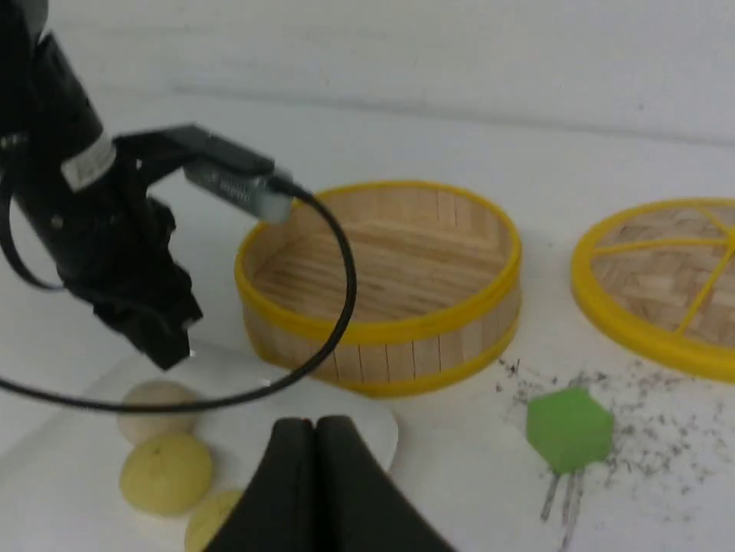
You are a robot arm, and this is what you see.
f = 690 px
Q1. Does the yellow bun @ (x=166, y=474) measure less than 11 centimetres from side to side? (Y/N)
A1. Y

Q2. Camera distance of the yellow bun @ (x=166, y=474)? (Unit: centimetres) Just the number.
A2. 40.1

